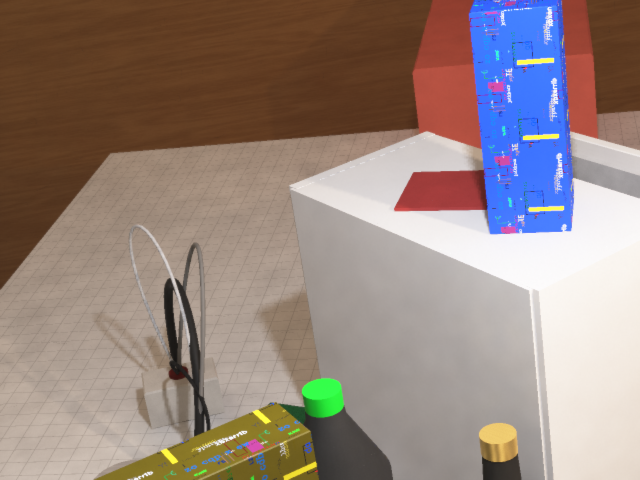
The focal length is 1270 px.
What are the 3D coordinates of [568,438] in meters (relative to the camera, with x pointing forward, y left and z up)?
(1.072, -0.209, -0.167)

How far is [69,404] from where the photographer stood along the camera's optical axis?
5.308 ft

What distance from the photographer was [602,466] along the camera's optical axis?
1110 mm

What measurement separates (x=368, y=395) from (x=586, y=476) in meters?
0.26

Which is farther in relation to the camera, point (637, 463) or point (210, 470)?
point (637, 463)

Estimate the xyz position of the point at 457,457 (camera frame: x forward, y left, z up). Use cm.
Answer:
(118.6, -12.8, -20.3)

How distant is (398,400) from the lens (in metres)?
1.24

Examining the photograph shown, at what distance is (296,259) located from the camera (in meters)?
1.92

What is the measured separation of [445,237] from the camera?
43.95 inches

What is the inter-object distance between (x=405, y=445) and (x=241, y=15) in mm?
2245

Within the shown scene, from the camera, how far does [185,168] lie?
2339 millimetres

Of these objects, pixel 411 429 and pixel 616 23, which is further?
pixel 616 23

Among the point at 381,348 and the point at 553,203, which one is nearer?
the point at 553,203

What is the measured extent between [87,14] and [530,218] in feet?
7.93

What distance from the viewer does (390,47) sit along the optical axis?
11.175 ft

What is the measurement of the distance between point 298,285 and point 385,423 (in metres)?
0.58

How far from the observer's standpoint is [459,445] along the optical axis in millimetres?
1175

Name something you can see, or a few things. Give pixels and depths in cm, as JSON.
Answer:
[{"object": "box", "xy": [523, 114], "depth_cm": 105.4}]
